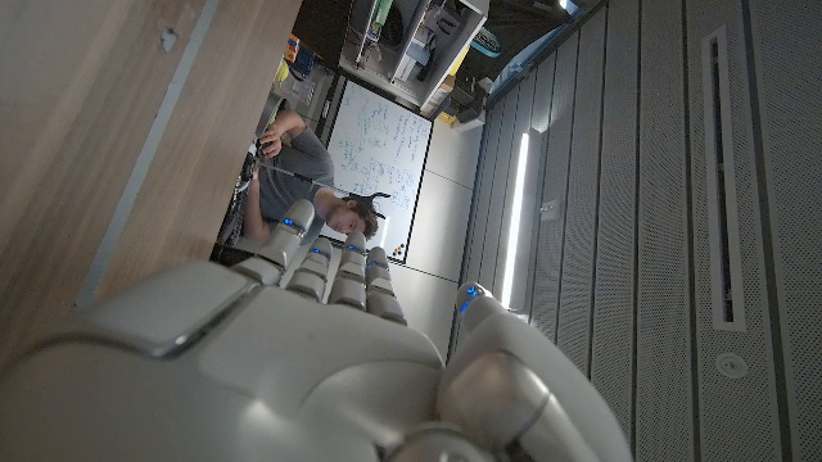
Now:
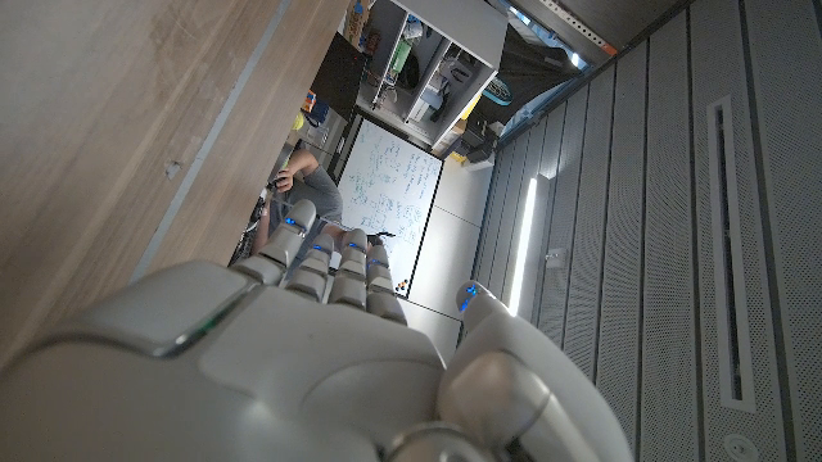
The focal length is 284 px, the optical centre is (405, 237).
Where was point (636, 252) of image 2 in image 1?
[630, 195]
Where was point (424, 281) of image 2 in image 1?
[420, 245]
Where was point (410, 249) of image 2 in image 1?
[404, 214]
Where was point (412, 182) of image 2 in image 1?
[403, 145]
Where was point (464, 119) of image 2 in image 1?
[452, 76]
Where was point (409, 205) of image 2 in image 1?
[400, 170]
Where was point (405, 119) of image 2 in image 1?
[390, 80]
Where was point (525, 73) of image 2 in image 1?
[515, 21]
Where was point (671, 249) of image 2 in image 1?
[665, 188]
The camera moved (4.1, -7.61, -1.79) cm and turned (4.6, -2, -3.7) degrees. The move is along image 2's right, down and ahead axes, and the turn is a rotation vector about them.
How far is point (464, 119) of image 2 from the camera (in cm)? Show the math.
Same point in image 1: (452, 76)
Lens distortion: small, but non-square pixels can throw off triangulation
Estimated depth ~ 242.1 cm
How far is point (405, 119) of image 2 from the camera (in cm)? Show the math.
Same point in image 1: (390, 80)
Lens distortion: small, but non-square pixels can throw off triangulation
Estimated depth ~ 255.4 cm
